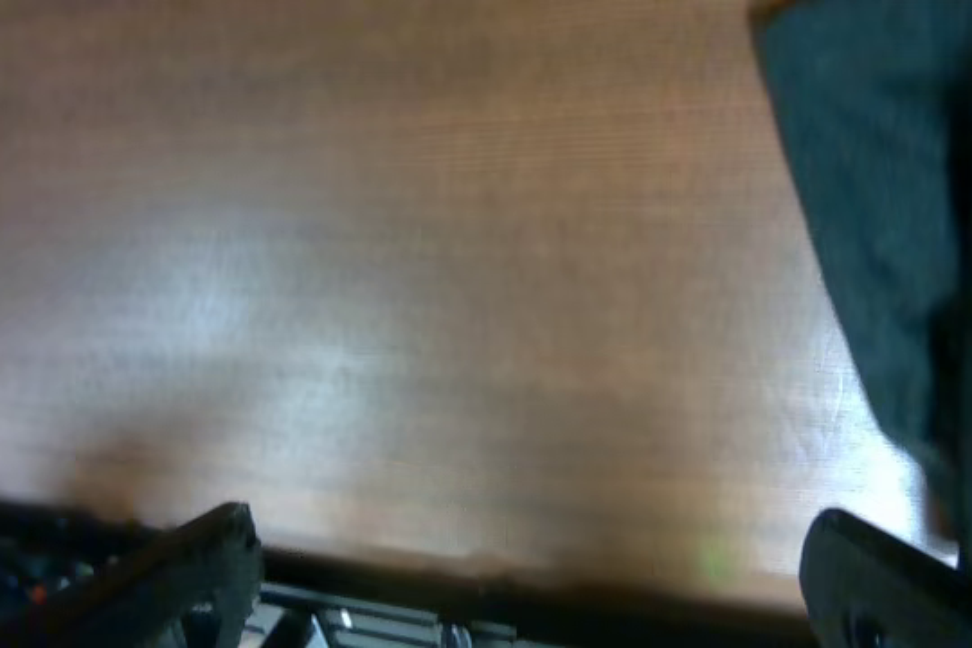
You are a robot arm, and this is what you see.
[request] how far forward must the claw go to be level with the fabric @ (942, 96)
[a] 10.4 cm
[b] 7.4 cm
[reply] [a]
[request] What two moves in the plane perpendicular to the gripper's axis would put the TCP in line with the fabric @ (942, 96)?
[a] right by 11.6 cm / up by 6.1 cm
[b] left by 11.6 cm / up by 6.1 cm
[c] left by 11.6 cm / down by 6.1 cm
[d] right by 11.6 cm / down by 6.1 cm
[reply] [a]
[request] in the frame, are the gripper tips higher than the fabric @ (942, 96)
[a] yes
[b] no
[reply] [b]
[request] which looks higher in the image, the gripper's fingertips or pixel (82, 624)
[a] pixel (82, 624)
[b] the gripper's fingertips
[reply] [b]
